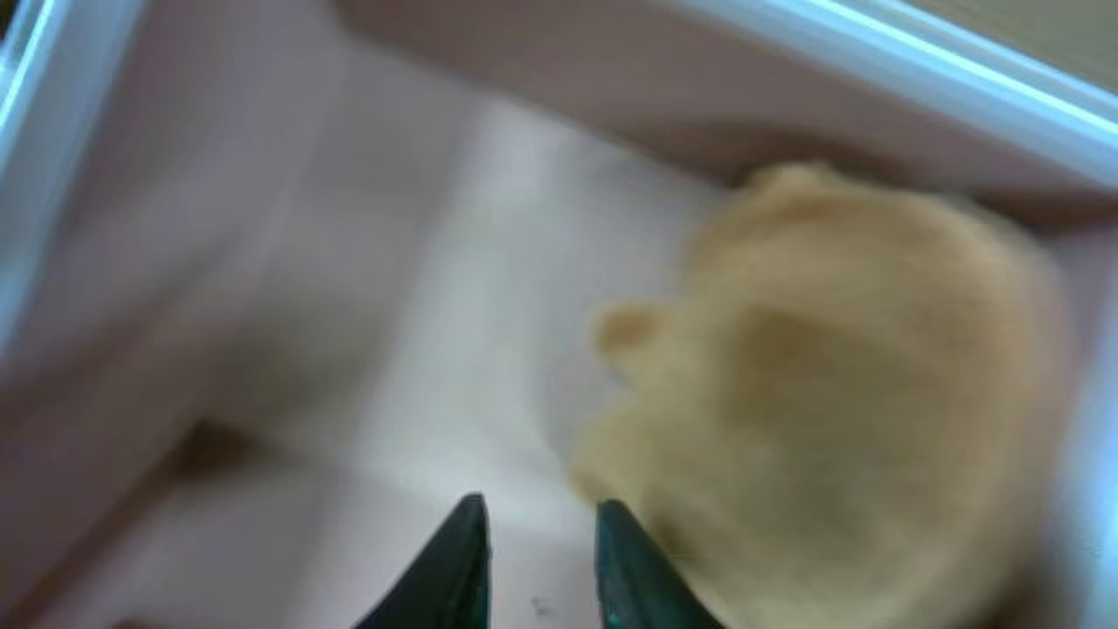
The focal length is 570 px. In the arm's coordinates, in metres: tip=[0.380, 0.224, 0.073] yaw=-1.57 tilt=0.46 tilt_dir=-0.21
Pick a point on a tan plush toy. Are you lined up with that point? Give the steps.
Tan plush toy: at (821, 446)
Where the gripper would land: (528, 433)
Gap right in the picture ≈ 0.048 m
Gap up in the picture ≈ 0.012 m (measured parallel to the ground, though from here the point appears below the landing spot)
Picture right, in the arm's axes = (cos(yaw), sin(yaw)) = (cos(-1.57), sin(-1.57)) = (0.001, -1.000)
Picture up, in the arm's axes = (-sin(yaw), cos(yaw)) = (1.000, 0.001)
Move = gap right · picture right + gap up · picture up = 0.048 · (0.001, -1.000) + 0.012 · (1.000, 0.001) = (0.012, -0.048) m
New position = tip + move = (0.380, 0.224) + (0.012, -0.048) = (0.392, 0.176) m
Length of the move = √(0.012² + (-0.048)²) = 0.049 m
Lined up (within 0.02 m)? 0.049 ≥ 0.02, so no
